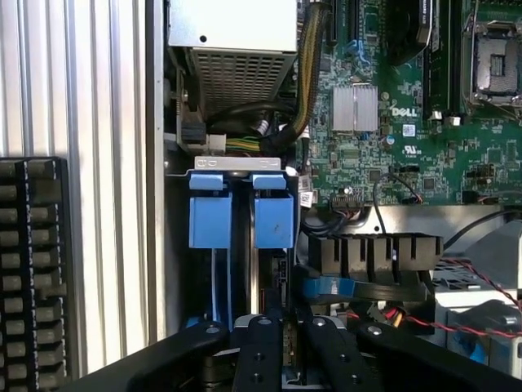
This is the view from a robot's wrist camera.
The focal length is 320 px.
### Depth reading at the disk at pixel (274, 220)?
~169 mm

### For the log: distance between the spot at (460, 38) and the disk at pixel (274, 220)?
~302 mm

### Which is further into the scene, the spot at (384, 235) or the spot at (460, 38)?
The spot at (460, 38)

### How far is the spot at (17, 328) from the spot at (433, 147)?
~422 mm

